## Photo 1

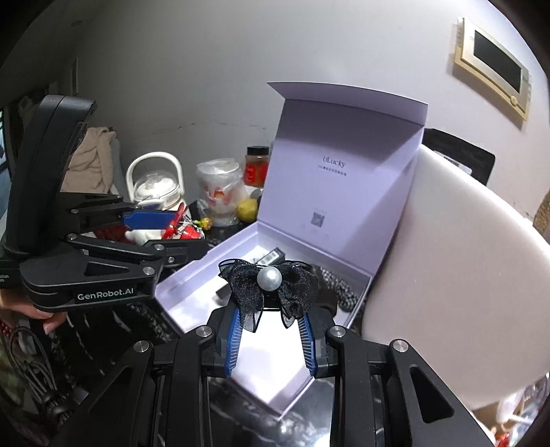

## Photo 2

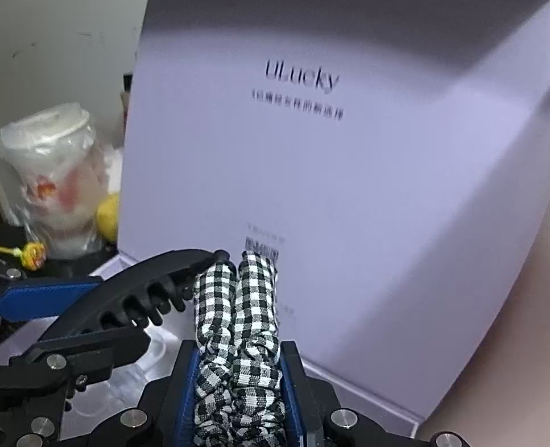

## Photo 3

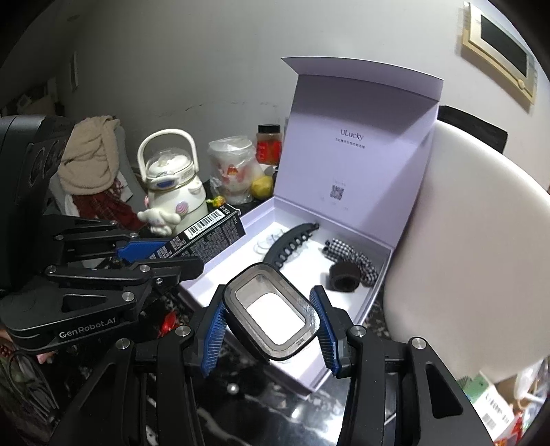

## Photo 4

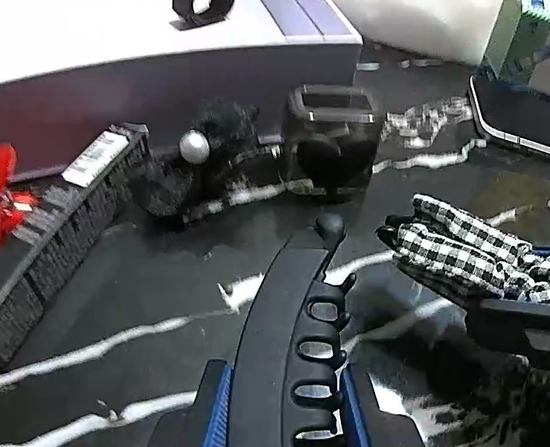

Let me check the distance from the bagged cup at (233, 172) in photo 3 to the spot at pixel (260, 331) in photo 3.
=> 38.2 cm
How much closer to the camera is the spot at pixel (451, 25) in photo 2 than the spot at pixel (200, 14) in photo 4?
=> 21.0 cm
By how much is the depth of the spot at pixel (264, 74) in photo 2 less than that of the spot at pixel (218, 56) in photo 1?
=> 29.5 cm
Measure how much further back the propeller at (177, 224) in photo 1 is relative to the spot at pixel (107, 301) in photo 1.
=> 8.6 cm
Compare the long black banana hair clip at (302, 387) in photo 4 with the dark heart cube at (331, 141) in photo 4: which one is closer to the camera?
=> The long black banana hair clip
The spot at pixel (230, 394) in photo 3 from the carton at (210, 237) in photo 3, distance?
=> 17.9 cm
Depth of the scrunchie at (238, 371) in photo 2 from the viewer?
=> 9.4 cm
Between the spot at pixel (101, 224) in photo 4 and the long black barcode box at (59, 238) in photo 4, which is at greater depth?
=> The spot at pixel (101, 224) in photo 4
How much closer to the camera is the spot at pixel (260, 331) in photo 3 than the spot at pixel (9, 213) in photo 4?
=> 8.7 cm
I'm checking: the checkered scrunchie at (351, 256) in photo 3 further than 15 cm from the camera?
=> Yes
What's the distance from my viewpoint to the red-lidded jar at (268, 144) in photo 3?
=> 50.5 cm
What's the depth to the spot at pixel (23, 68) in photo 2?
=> 46.2 cm
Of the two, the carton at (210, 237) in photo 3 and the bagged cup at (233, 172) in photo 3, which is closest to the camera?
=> The carton
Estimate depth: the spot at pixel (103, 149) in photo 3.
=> 64.0 cm
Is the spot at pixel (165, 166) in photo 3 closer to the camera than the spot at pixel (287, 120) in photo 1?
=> Yes
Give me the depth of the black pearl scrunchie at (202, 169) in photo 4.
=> 18.7 cm
